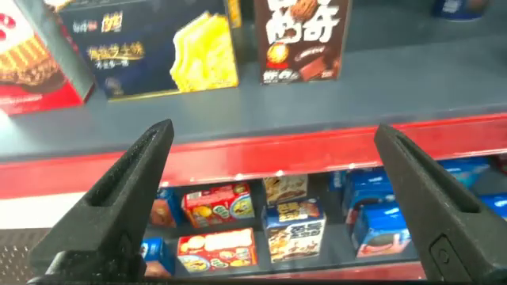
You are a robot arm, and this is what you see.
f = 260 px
**Question:** Check the length of the cracker box at (x=217, y=250). (in inches) Format: JSON
**Answer:** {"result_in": 6.2}

**Question:** How far from the camera would you say the cracker box at (x=217, y=250) is (inches)? Format: JSON
**Answer:** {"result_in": 20.6}

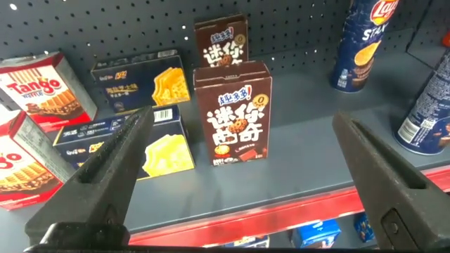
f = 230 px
**Question:** How far from the camera would you say the brown box at (x=233, y=86) is (inches)? Format: JSON
**Answer:** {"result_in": 10.5}

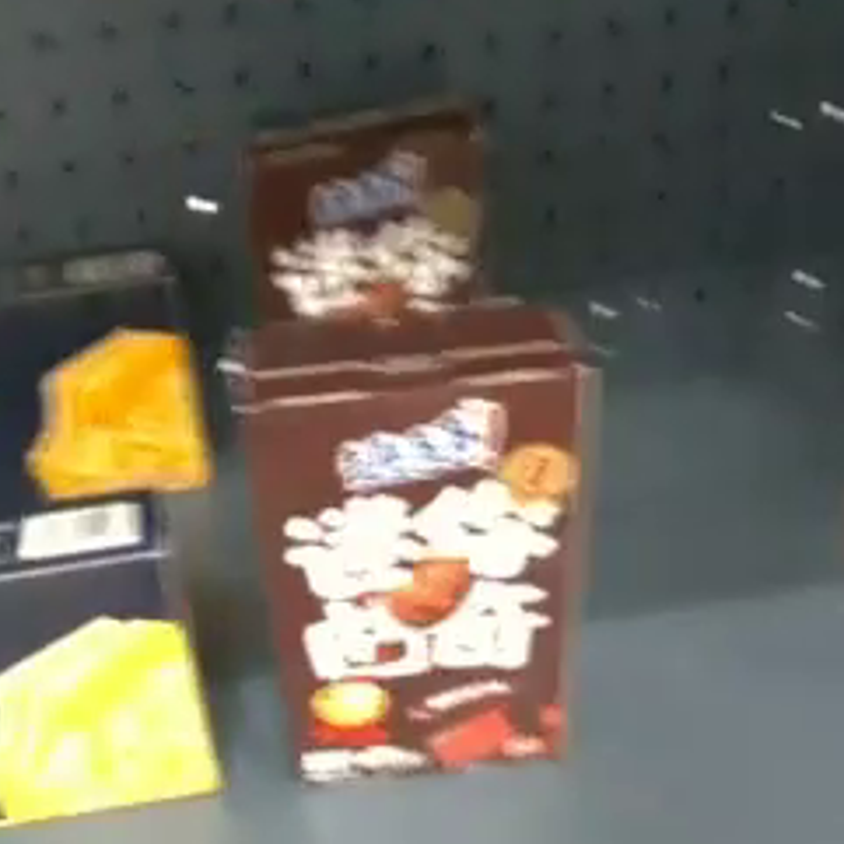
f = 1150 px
**Question:** How far from the camera would you say the brown box at (x=414, y=414) is (inches)? Format: JSON
**Answer:** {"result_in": 11.8}

